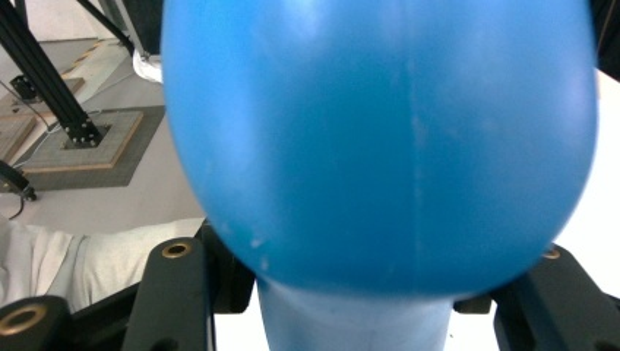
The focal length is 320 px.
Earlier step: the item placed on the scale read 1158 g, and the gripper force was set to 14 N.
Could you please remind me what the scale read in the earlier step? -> It read 1158 g.
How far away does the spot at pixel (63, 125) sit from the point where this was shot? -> 140.7 cm.
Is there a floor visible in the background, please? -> Yes, there is.
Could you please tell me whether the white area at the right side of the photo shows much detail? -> No, it is so bright that it looks washed out, with almost no detail.
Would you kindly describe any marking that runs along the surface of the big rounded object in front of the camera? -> A faint vertical seam line runs down its smooth surface, with a few light scuffs nearby.
